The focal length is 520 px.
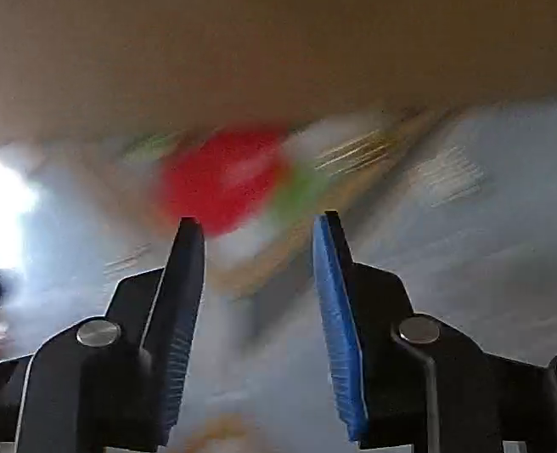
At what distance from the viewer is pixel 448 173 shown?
15.5 centimetres

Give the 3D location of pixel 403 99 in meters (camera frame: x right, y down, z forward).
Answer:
(0.038, -0.037, 0.149)

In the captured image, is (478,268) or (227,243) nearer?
(478,268)

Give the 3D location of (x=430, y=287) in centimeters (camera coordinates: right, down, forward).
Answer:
(4.4, 1.9, 14.7)

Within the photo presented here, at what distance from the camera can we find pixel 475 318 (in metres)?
0.139

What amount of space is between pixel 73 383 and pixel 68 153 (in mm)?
188

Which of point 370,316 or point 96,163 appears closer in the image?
point 370,316

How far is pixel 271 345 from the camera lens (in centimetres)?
16.2

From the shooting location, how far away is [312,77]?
14.4 cm

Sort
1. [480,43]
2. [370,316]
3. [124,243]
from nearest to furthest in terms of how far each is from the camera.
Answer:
[370,316], [480,43], [124,243]

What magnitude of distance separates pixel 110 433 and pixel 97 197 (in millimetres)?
160

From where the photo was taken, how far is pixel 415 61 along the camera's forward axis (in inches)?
5.10

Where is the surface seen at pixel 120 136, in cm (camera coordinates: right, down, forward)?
(-6.8, -3.7, 21.7)

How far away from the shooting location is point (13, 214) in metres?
0.237

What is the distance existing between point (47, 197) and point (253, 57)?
0.141 meters

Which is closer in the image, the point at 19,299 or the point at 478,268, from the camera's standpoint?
the point at 478,268

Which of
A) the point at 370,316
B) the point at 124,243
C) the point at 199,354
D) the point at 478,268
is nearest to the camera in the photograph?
the point at 370,316

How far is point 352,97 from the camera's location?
0.153 m

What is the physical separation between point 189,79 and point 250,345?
86mm

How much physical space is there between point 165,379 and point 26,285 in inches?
6.59

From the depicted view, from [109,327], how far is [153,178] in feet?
0.433

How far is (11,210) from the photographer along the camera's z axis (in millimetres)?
238

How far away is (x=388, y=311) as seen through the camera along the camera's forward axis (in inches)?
3.52
